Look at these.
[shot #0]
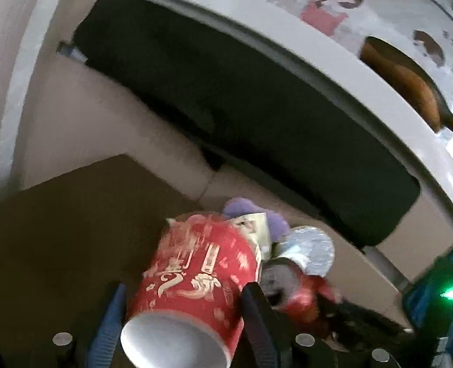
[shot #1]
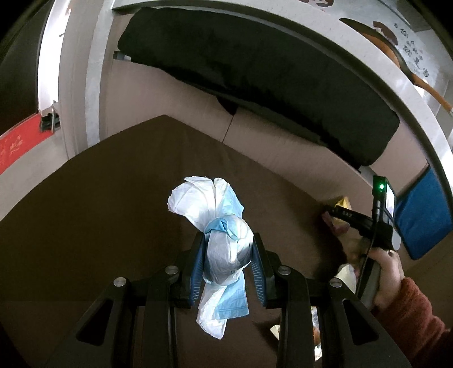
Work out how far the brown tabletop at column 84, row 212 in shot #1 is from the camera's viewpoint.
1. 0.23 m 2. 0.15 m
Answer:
2.
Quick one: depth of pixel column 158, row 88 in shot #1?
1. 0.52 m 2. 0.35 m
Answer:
2.
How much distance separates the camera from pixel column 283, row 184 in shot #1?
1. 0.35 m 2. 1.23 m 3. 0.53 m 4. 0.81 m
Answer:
1.
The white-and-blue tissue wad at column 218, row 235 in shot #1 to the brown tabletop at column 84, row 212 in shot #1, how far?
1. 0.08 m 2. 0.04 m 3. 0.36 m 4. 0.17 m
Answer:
4.
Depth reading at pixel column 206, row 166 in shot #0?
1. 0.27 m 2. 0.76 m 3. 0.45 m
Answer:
3.
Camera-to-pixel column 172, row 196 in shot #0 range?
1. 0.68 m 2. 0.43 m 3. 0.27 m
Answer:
2.
